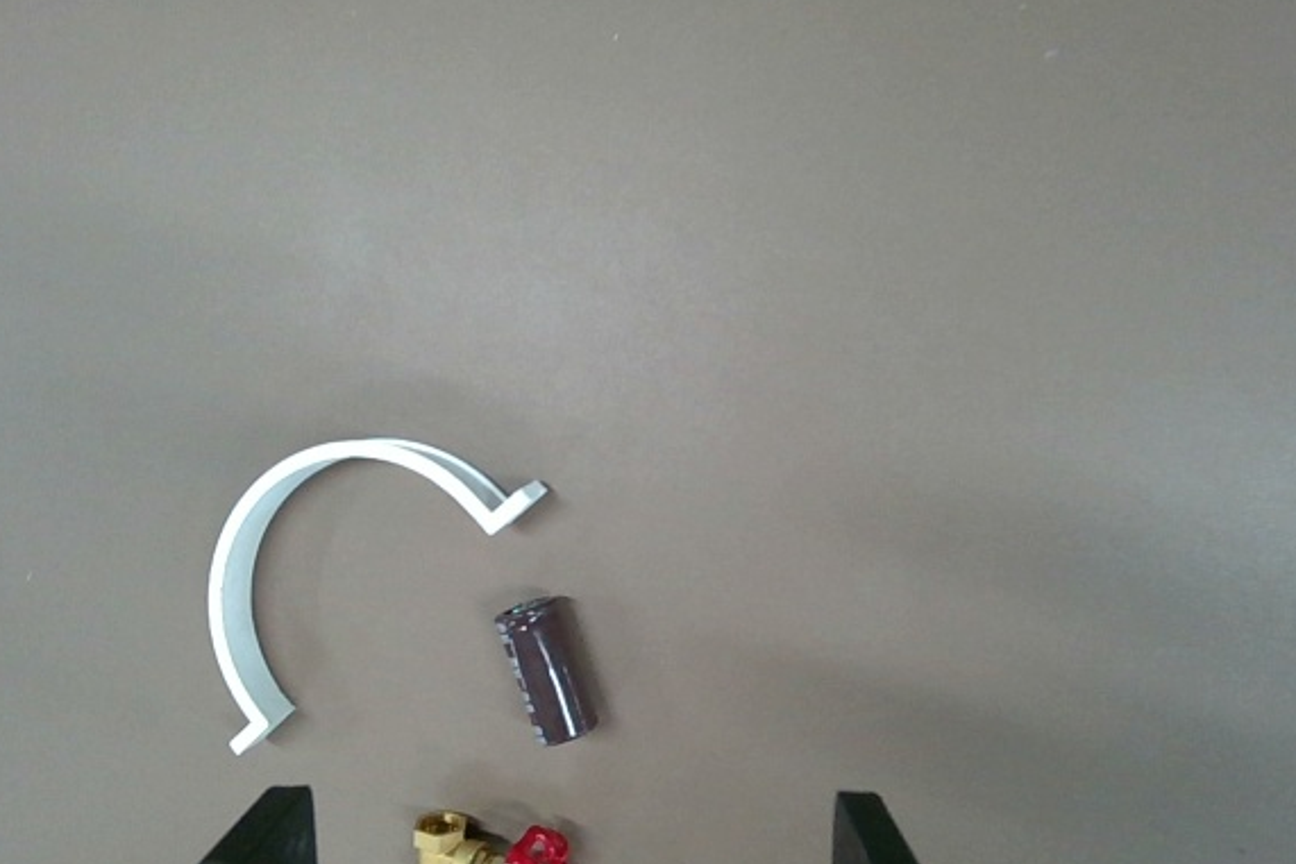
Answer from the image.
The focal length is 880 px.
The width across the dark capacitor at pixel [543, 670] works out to 2.8cm.
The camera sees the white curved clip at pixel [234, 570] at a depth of 42.2cm.
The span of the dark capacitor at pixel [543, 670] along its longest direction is 6.4cm.
